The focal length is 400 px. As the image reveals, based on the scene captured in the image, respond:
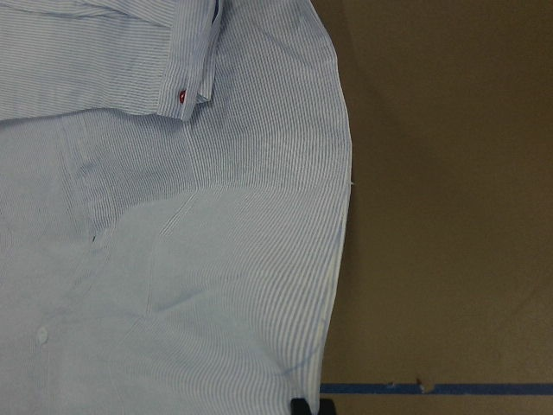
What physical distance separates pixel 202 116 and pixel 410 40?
17.8cm

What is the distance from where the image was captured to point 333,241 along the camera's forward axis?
0.26m

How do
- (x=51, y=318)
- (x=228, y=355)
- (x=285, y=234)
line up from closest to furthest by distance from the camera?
(x=228, y=355)
(x=285, y=234)
(x=51, y=318)

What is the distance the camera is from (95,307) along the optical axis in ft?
1.30

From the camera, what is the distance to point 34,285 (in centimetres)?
44.8

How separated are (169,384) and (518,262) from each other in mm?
272

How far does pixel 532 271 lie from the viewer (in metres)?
0.29

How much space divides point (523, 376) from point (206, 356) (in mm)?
245

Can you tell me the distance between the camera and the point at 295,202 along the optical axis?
307 millimetres

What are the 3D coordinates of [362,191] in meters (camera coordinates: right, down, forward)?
(0.068, -0.012, 0.321)

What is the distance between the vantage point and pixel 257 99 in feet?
1.09

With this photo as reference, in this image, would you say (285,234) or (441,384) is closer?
(285,234)

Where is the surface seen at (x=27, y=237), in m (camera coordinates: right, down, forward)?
(-0.283, 0.035, 0.450)

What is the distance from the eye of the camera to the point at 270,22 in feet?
1.04

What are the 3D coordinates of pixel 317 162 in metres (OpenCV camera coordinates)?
(0.032, -0.035, 0.319)

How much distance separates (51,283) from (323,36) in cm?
38.1

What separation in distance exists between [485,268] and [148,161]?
0.30 metres

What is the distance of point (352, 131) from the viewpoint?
1.029 ft

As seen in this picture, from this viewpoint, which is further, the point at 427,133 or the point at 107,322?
the point at 107,322

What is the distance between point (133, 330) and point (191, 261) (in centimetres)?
9.0

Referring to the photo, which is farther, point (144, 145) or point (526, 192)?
point (144, 145)

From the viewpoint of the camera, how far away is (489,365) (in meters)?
0.32

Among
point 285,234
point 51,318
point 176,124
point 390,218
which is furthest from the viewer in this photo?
point 51,318
